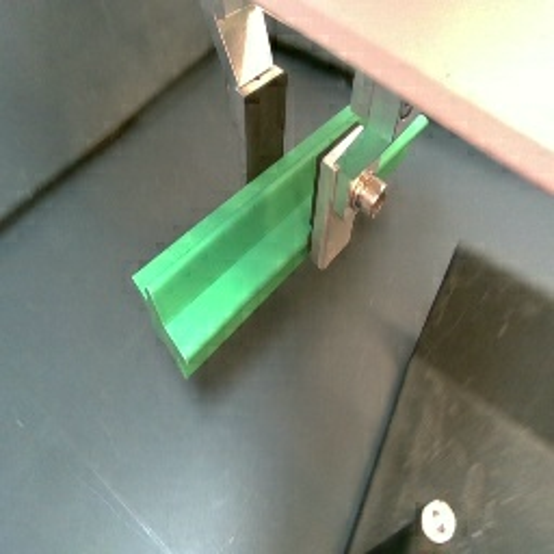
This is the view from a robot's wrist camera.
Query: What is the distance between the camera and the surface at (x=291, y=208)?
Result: 15.8cm
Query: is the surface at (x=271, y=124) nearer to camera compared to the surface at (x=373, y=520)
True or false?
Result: false
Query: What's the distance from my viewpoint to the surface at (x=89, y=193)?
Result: 20.1cm
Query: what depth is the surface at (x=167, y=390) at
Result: 14.6cm
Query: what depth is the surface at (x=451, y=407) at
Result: 13.7cm
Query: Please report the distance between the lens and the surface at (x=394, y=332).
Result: 16.1cm
